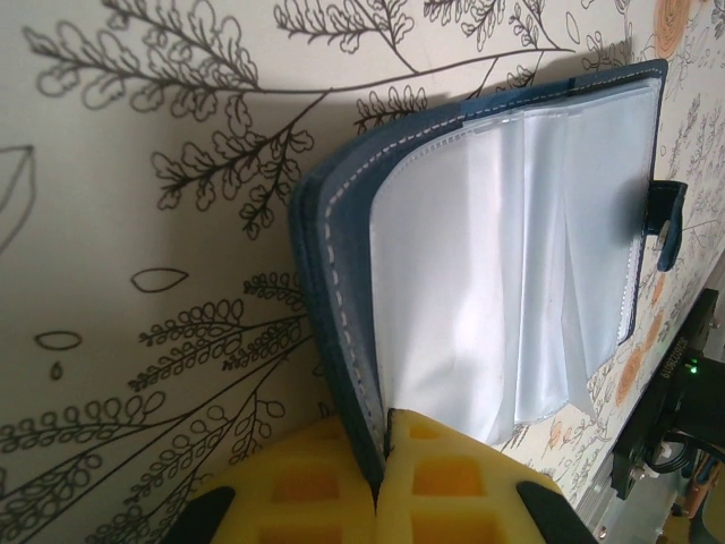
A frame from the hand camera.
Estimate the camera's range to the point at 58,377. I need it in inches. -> 2.1in
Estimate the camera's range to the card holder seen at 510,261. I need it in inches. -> 4.5in
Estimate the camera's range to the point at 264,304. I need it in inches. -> 2.8in
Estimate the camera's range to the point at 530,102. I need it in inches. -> 4.1in
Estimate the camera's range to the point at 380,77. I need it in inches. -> 3.0in
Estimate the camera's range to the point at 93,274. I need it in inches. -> 2.1in
